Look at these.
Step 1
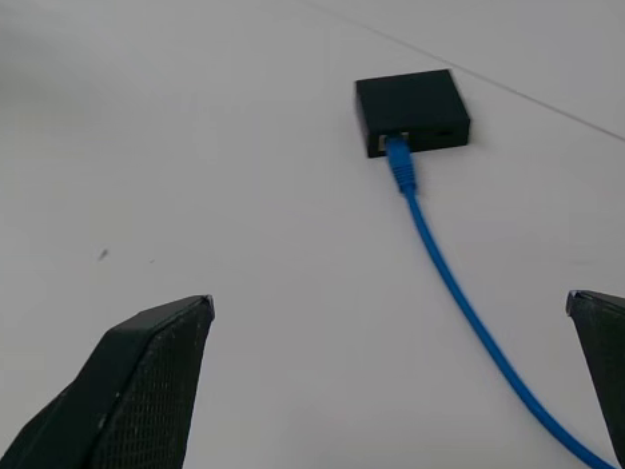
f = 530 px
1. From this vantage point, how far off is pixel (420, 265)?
22.9 centimeters.
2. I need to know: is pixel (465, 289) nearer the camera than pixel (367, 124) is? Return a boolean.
True
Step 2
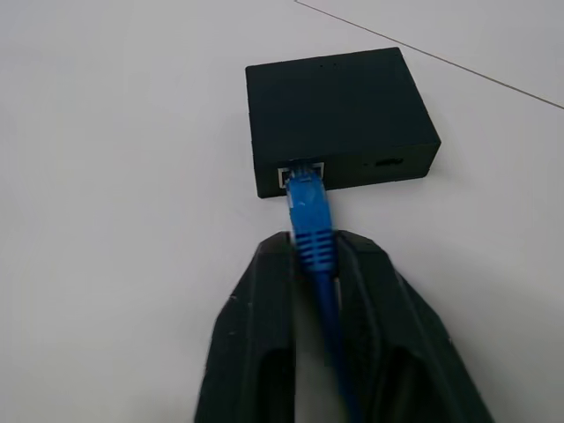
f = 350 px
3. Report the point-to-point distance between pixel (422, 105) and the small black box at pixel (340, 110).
2.5 centimeters.
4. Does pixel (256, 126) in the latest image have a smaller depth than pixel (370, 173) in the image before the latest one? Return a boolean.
True
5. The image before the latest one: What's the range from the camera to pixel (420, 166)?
26.8 centimeters.
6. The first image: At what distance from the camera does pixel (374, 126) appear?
26.8 centimeters.
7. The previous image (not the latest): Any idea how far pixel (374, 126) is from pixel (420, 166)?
3.0 centimeters.
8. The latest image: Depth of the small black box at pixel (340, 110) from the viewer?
10.8 centimeters.
